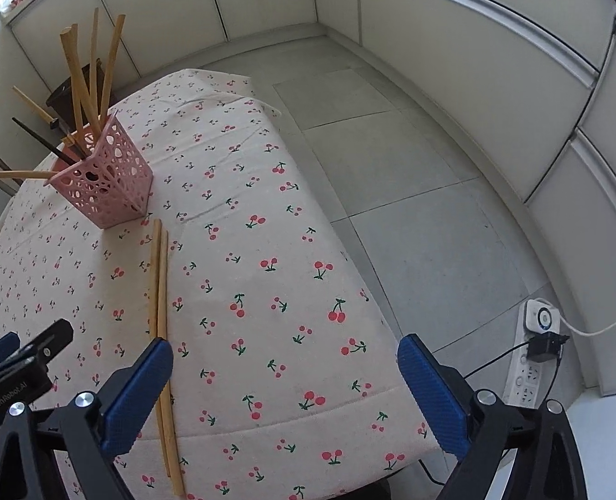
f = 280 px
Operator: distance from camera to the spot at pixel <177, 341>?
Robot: 19.8 cm
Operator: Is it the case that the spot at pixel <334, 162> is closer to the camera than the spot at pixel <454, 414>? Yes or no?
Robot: no
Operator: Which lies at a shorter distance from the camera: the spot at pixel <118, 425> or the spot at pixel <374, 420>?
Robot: the spot at pixel <118, 425>
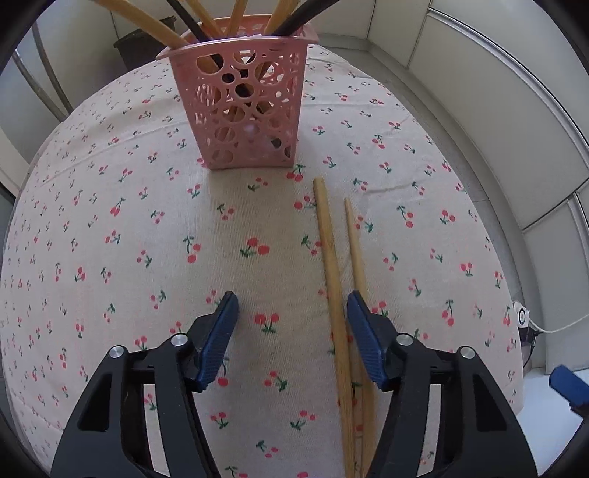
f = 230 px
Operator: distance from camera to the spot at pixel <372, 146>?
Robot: 17.6 cm
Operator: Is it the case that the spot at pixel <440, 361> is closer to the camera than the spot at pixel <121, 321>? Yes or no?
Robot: yes
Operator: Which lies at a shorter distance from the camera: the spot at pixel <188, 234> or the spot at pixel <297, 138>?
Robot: the spot at pixel <188, 234>
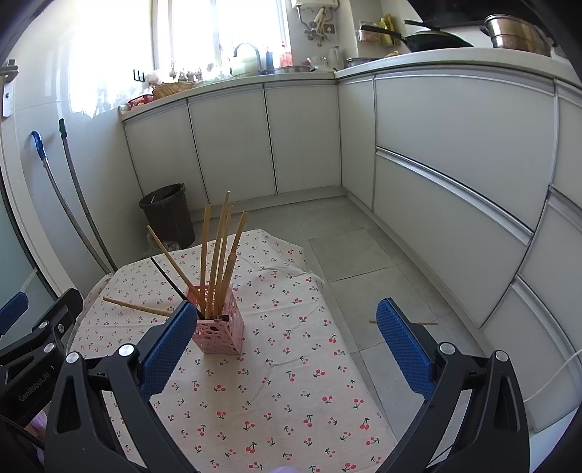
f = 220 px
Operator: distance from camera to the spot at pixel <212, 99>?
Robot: 92.4 cm
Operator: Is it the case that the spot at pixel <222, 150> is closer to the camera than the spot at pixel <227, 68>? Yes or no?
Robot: yes
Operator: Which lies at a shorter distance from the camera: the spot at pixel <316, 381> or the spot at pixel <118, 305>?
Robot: the spot at pixel <316, 381>
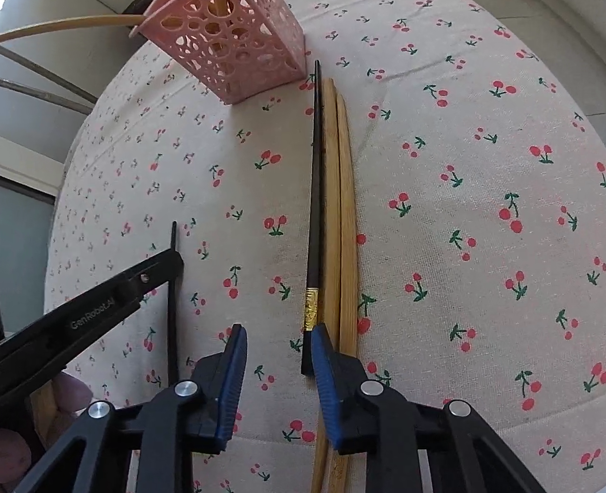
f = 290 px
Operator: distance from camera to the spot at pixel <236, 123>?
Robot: 19.5 cm
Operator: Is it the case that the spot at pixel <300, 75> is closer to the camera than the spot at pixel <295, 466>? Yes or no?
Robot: no
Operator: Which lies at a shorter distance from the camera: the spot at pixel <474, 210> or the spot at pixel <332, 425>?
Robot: the spot at pixel <332, 425>
